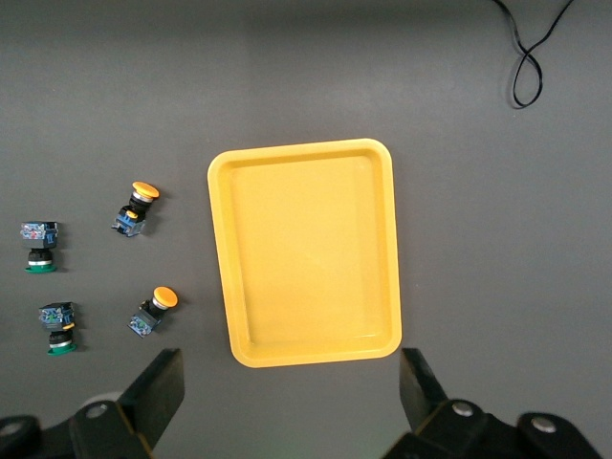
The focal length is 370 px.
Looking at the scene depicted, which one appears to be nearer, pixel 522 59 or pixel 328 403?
pixel 522 59

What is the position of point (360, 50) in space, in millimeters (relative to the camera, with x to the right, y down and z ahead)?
(75, -261, 530)

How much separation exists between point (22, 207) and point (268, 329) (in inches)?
17.03

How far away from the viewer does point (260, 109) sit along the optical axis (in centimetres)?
54.5

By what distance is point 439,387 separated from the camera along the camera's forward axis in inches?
4.67

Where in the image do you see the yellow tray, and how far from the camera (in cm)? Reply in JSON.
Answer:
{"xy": [301, 253], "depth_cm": 57.6}

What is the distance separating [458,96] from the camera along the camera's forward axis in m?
0.54

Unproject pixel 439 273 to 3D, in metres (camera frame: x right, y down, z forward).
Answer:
(0.205, 0.066, 0.579)

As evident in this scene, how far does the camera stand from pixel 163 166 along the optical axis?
56.2cm

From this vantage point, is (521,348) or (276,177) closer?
(276,177)

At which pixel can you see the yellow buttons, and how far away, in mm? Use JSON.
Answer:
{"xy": [135, 207], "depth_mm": 544}

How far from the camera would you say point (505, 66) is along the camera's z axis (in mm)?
530

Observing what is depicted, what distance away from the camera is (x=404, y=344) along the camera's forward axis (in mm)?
599

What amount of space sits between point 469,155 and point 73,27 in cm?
61.0

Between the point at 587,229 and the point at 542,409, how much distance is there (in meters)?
0.31

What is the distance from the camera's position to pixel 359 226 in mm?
567

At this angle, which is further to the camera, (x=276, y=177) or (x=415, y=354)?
(x=276, y=177)

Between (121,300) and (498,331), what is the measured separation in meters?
0.61

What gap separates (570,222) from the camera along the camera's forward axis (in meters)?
0.56
